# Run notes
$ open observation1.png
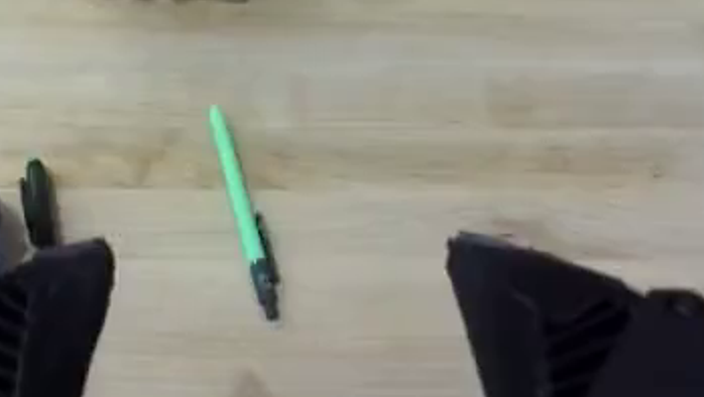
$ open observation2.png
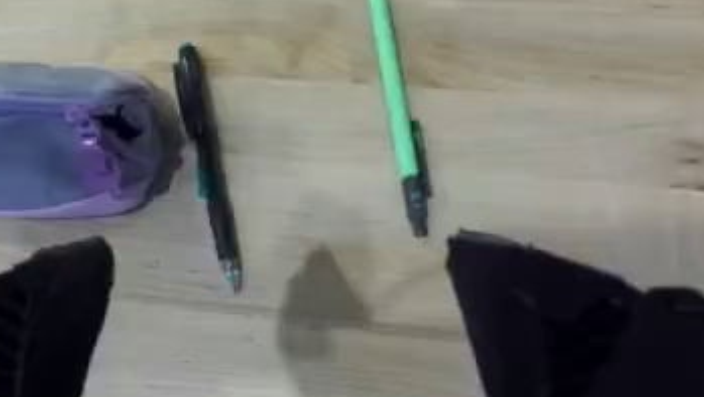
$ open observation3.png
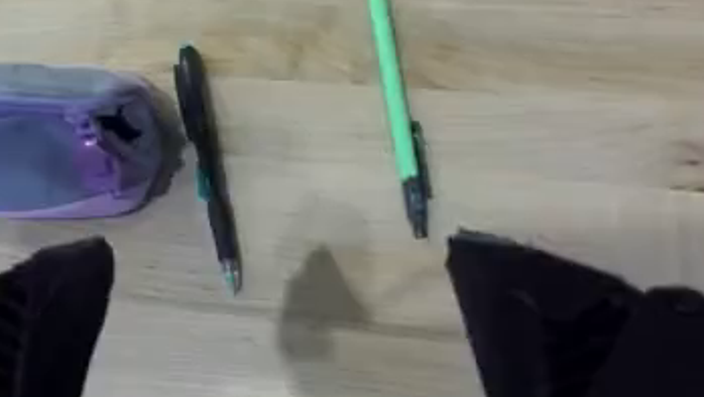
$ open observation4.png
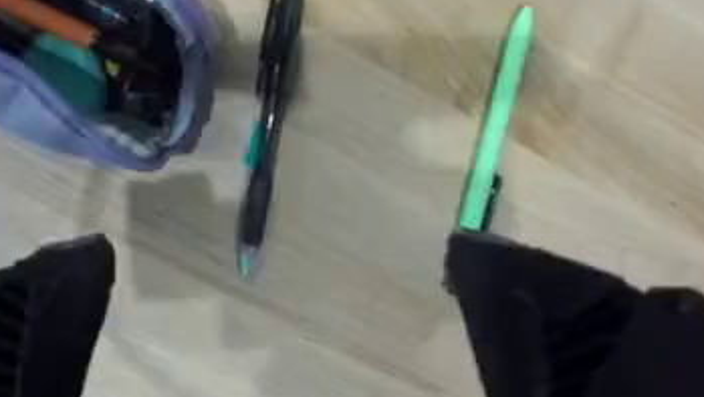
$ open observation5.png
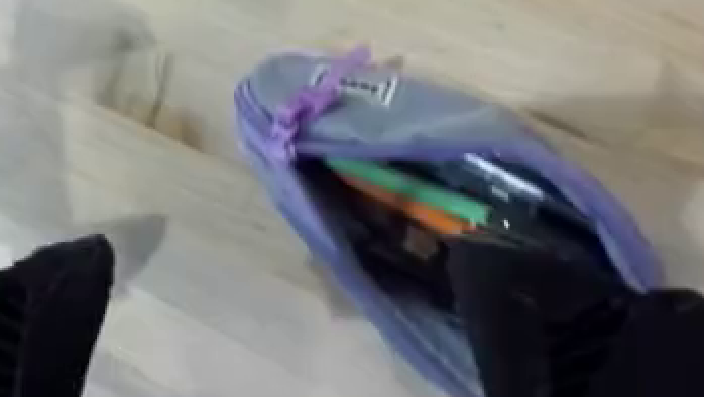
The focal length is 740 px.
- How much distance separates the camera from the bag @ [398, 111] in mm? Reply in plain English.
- From the lens, the bag @ [398, 111] is about 329 mm away.
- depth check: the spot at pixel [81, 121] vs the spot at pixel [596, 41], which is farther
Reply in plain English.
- Seen from the camera, of the spot at pixel [81, 121] and the spot at pixel [596, 41] the further one is the spot at pixel [81, 121].
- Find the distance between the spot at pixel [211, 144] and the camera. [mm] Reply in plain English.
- From the viewpoint of this photo, the spot at pixel [211, 144] is 423 mm away.
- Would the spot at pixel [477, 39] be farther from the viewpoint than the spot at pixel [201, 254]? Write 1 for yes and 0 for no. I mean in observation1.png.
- 1
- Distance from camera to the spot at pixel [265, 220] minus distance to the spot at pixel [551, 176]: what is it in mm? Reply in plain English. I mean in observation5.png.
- Subtracting the depth of the spot at pixel [551, 176] from that of the spot at pixel [265, 220] gives 136 mm.
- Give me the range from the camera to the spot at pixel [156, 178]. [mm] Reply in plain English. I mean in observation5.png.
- From the look of it, the spot at pixel [156, 178] is 432 mm from the camera.
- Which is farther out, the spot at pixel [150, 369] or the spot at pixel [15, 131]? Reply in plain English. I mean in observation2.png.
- In terms of distance to the camera, between the spot at pixel [150, 369] and the spot at pixel [15, 131] the larger belongs to the spot at pixel [150, 369].
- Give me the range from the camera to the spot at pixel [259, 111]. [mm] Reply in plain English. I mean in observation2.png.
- Along the camera's viewing axis, the spot at pixel [259, 111] is 421 mm out.
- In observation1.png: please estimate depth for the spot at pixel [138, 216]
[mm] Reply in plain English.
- The spot at pixel [138, 216] has a depth from the camera of 417 mm.
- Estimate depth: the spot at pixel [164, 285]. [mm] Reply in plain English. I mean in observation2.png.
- The distance between the lens and the spot at pixel [164, 285] is 414 mm.
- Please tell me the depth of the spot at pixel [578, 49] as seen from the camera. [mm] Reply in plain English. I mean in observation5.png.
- Looking through the camera, the spot at pixel [578, 49] is about 381 mm away.
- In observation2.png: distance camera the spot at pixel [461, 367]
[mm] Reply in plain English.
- The spot at pixel [461, 367] has a depth from the camera of 396 mm.
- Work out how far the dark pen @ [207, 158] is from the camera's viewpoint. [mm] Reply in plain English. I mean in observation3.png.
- From the look of it, the dark pen @ [207, 158] is 415 mm from the camera.
